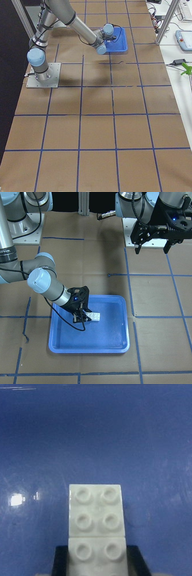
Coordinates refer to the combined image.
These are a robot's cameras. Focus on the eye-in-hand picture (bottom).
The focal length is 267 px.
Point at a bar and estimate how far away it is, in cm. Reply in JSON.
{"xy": [96, 518], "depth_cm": 15.5}
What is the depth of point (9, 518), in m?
0.172
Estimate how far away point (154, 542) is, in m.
0.169
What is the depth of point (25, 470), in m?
0.188
